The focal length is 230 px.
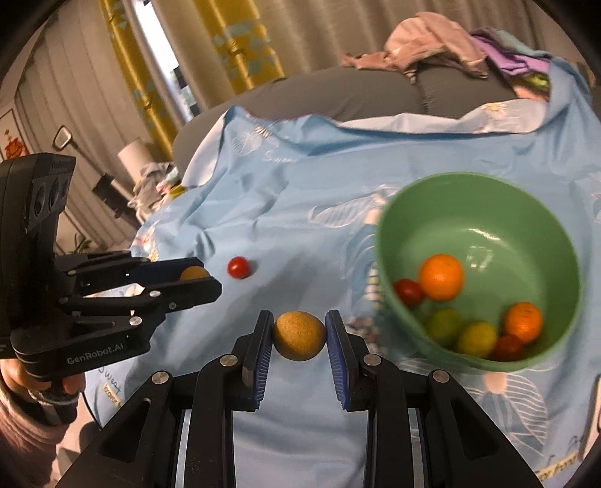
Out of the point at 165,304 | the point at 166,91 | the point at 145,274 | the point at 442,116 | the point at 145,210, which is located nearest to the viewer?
the point at 165,304

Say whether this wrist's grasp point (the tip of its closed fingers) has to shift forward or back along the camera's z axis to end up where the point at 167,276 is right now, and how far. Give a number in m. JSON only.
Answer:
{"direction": "forward", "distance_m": 0.022}

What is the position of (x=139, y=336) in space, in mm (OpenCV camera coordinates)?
(-70, 35, 80)

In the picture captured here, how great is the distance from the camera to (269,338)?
0.340 ft

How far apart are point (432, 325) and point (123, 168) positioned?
1712 millimetres

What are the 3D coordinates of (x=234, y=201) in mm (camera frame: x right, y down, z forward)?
(-137, -118, 469)

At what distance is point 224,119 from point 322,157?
11.34 inches

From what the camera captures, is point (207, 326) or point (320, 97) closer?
point (207, 326)

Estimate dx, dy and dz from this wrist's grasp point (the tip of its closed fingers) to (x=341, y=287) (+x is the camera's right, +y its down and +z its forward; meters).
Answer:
(0.045, -0.004, 0.120)

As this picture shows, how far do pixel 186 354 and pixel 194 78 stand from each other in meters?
1.06

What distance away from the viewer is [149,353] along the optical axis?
9.44 inches

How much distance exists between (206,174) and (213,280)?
60.5 cm

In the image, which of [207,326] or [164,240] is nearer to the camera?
[207,326]

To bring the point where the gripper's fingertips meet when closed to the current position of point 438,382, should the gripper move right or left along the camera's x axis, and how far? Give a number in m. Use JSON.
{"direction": "right", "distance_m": 0.047}

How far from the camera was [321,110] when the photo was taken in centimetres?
46.6

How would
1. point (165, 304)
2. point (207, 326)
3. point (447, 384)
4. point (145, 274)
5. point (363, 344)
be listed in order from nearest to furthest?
1. point (447, 384)
2. point (363, 344)
3. point (165, 304)
4. point (145, 274)
5. point (207, 326)

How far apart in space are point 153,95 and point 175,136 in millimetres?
281

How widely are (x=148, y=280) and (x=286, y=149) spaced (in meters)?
0.50

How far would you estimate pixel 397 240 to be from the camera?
218 mm

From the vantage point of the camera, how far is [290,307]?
0.839 feet

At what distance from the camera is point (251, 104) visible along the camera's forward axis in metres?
0.51

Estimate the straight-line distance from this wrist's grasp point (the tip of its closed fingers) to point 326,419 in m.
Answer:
0.09

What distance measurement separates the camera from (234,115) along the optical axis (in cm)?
51.5

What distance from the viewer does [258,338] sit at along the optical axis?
0.09m

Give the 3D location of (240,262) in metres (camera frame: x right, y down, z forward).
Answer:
(-0.079, 0.007, 0.303)

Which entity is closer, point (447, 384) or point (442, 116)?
point (447, 384)

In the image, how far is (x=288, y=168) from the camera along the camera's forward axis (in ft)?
1.63
